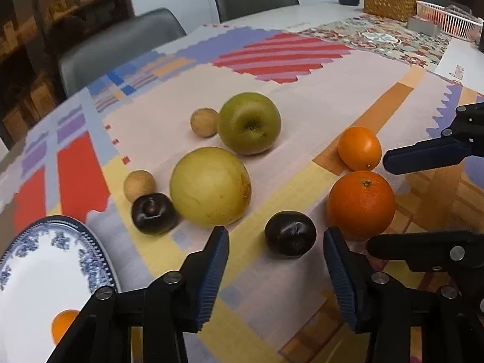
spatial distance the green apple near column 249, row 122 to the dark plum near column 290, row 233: 9 centimetres
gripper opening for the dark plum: 3 centimetres
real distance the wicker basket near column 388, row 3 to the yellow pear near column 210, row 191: 81 centimetres
